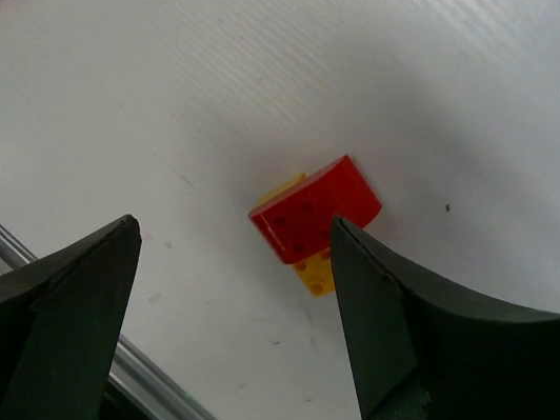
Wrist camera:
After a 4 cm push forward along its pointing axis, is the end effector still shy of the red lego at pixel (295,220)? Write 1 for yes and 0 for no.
0
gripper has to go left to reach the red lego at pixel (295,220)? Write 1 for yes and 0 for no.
0
